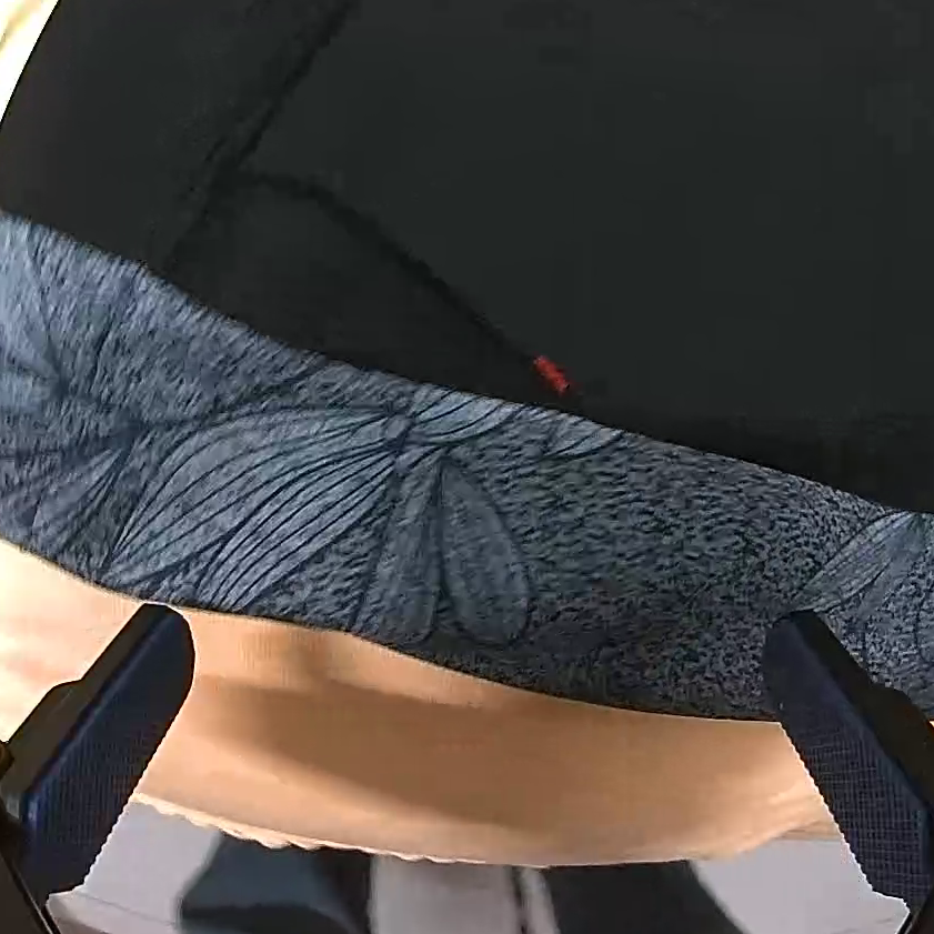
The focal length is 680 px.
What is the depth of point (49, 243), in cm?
12.5
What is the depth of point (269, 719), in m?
0.150
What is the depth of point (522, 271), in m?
0.154
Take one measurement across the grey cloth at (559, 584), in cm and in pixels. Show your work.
Physical span ≈ 6.3 cm
Edges: (526, 688), (609, 429)
Span in the image = √((609 − 526)² + (688 − 429)²) = 272 px
